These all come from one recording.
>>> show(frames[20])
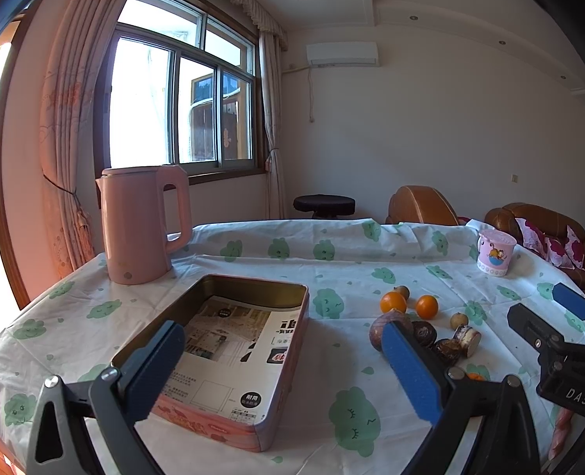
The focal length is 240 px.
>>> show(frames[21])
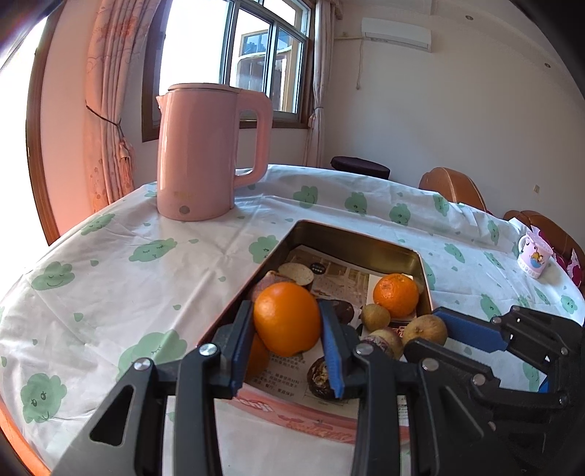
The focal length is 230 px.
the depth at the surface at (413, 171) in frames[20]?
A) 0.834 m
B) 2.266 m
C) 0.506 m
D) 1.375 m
B) 2.266 m
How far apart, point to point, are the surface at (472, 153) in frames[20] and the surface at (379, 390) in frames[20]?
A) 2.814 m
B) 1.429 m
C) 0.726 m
A) 2.814 m
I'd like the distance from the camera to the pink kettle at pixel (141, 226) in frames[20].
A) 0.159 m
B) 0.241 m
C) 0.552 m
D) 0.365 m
D) 0.365 m
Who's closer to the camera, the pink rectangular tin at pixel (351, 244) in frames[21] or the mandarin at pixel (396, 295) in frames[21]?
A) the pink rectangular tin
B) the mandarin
B) the mandarin
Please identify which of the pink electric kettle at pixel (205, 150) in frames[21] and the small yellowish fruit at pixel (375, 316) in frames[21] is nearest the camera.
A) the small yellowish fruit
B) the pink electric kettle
A) the small yellowish fruit
